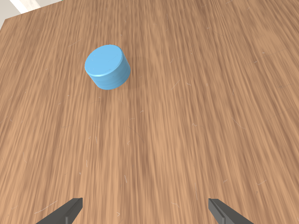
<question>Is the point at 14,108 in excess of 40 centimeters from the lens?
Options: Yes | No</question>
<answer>No</answer>
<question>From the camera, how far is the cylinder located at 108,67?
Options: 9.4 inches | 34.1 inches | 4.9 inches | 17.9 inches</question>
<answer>9.4 inches</answer>
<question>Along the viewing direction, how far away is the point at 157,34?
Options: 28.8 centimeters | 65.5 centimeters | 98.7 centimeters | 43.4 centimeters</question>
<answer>28.8 centimeters</answer>
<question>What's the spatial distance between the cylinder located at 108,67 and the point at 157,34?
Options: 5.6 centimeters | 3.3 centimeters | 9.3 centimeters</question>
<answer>9.3 centimeters</answer>
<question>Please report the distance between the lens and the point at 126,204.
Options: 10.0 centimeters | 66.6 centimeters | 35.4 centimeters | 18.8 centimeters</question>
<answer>18.8 centimeters</answer>
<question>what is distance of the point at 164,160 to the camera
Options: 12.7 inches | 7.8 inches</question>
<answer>7.8 inches</answer>
